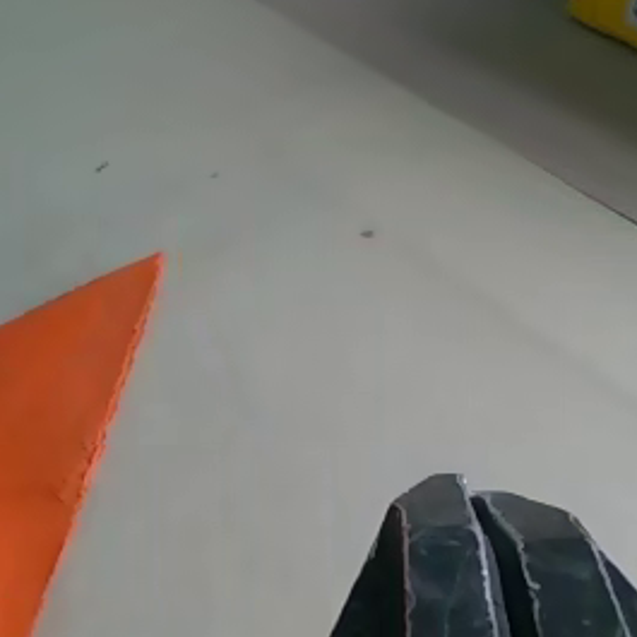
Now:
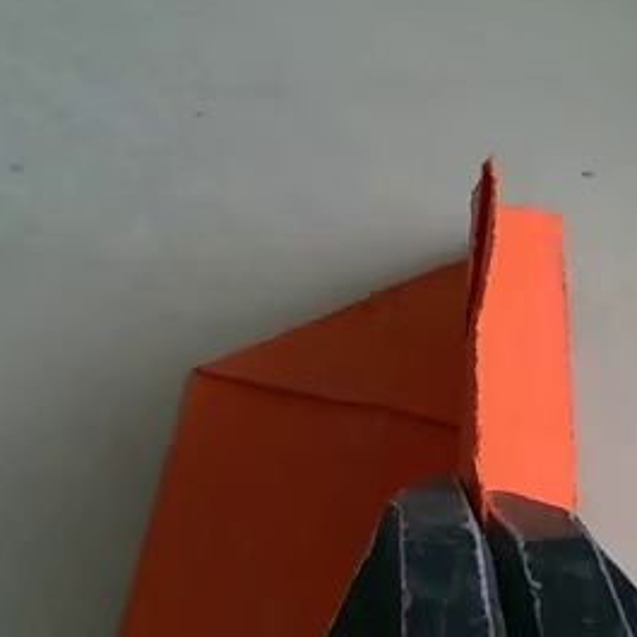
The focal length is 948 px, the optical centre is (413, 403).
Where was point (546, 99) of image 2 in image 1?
[62, 104]
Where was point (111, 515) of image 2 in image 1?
out of view
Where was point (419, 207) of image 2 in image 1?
out of view
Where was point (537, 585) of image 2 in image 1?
on the gripper
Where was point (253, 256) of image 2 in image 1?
out of view
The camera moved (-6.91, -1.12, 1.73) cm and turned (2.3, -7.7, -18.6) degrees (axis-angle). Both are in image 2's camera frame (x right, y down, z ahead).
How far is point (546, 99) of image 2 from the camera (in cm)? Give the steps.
In image 1: (62, 104)
Lens distortion: small
With the camera's turn undone = (62, 104) rotated by (-2.3, 7.7, 18.6) degrees = (303, 82)
Parallax in x = 303 − 546 = -243 px
Pixels from centre = 303 − 413 = -110 px
Depth = (focal length × move right − pixels from centre × move ahead) ÷ parallax = (948 × (-6.91) − (-110) × 1.73) ÷ (-243) = (-6550.68 − (-190.3)) ÷ (-243) = -6360.38 ÷ (-243) = 26.2 cm
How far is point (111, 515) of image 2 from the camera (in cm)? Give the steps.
In image 1: out of view, so can't triangulate
Depth ≈ 14.7 cm
